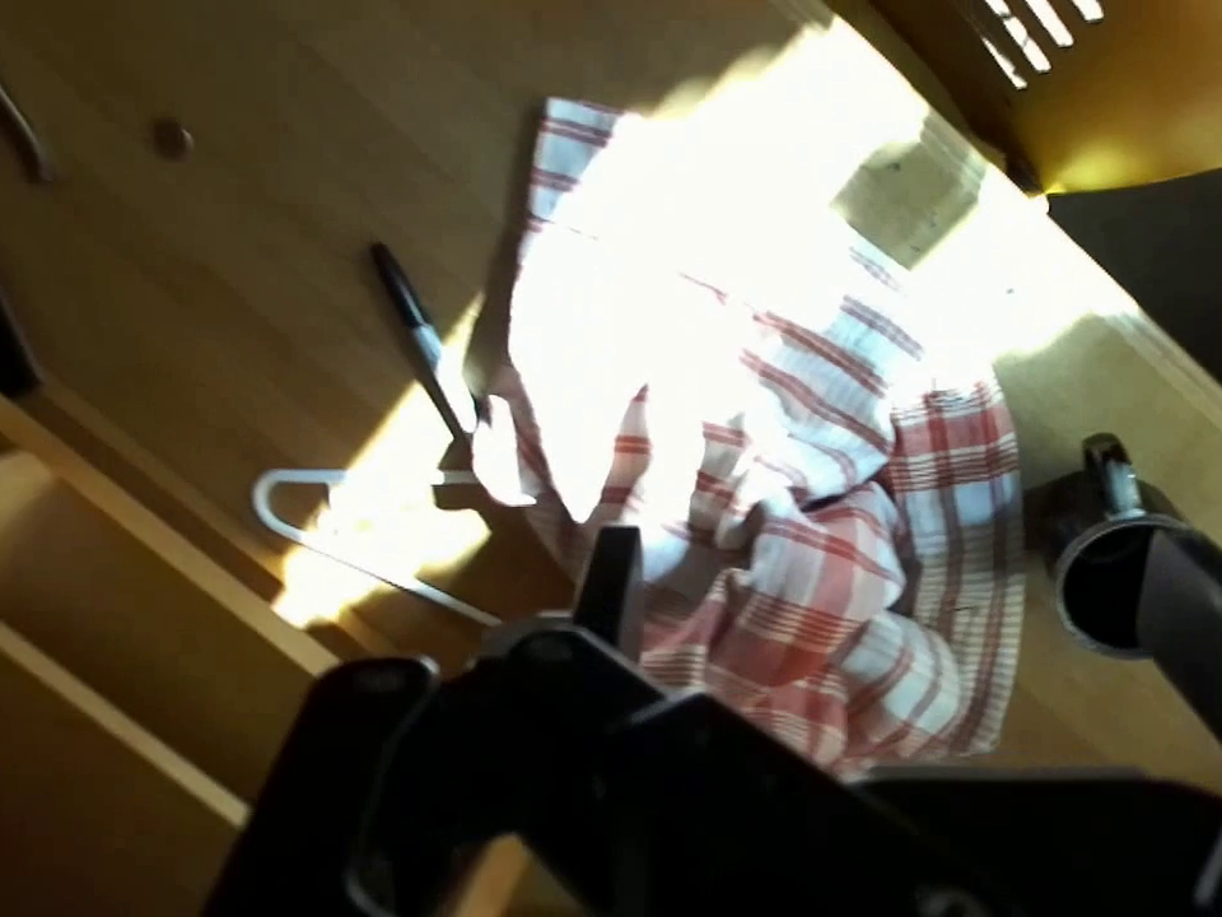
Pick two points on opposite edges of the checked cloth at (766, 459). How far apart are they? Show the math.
True span ≈ 32.2 cm
Endpoints: (509, 316), (1021, 602)
Span in pixels = √((1021 - 509)² + (602 - 316)²) = 586 px
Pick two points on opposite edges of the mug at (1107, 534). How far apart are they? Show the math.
True span ≈ 8.7 cm
Endpoints: (1075, 637), (1131, 463)
Span in pixels = √((1131 - 1075)² + (637 - 463)²) = 183 px
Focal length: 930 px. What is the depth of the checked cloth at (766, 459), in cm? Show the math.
Distance from the camera = focal length × true span / span in pixels = 930 × 32.2 / 586 = 51.1 cm
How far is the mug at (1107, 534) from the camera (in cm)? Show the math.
Distance from the camera = focal length × true span / span in pixels = 930 × 8.7 / 183 = 44.2 cm
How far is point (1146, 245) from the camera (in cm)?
114.8
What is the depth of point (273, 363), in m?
0.563
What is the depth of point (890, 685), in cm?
47.0
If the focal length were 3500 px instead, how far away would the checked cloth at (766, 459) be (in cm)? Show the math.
Distance from the camera = focal length × true span / span in pixels = 3500 × 32.2 / 586 = 192.3 cm
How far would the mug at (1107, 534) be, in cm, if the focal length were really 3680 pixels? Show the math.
Distance from the camera = focal length × true span / span in pixels = 3680 × 8.7 / 183 = 175.0 cm
